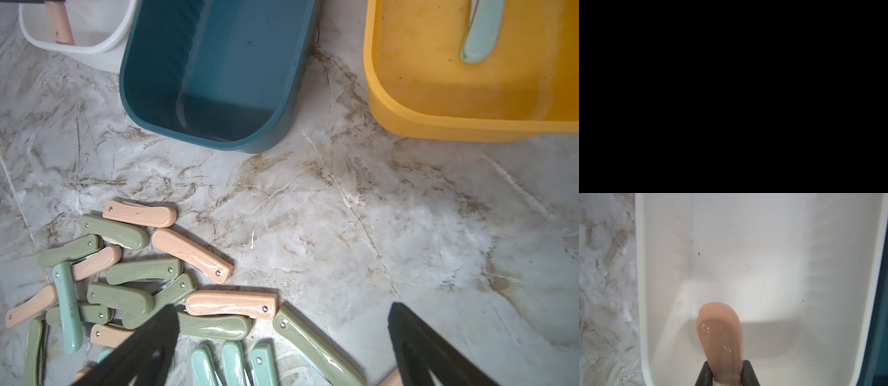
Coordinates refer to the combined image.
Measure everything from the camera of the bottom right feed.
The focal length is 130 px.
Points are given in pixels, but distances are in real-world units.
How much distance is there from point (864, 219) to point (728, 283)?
0.373 feet

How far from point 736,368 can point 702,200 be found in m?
0.147

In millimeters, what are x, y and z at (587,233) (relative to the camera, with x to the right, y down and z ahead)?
(-161, -57, 140)

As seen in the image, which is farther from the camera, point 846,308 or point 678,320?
point 678,320

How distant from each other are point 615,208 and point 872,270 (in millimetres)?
232

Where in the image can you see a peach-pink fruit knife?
(720, 333)

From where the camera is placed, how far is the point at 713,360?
8.4 centimetres

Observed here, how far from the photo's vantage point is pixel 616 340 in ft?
0.504

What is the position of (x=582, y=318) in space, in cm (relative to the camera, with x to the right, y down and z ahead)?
(-17.8, 3.2, 14.9)

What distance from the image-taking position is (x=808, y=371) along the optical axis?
5.51 inches

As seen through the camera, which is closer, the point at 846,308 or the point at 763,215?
the point at 846,308

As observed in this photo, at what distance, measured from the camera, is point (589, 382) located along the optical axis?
0.513 ft

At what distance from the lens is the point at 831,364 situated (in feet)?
0.374

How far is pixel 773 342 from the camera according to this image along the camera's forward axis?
0.159 meters

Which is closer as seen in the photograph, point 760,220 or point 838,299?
point 838,299

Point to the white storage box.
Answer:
(640, 271)

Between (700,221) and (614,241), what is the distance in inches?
3.89

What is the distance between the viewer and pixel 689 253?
14.2cm

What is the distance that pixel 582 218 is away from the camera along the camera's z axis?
13.9 centimetres
